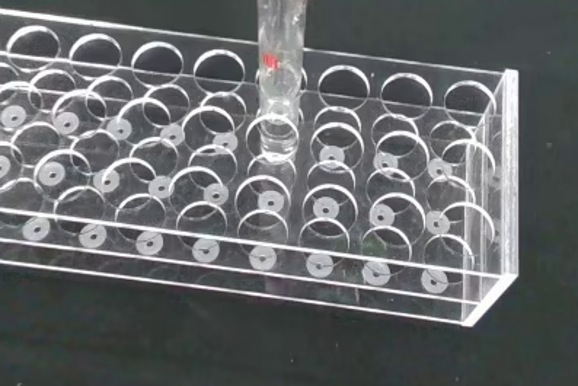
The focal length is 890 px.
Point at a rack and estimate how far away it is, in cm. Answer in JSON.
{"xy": [181, 254], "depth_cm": 37.3}
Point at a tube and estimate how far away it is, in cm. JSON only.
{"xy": [283, 35], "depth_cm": 29.1}
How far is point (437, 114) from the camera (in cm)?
40.9
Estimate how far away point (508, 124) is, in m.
0.328
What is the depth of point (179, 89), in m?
0.409
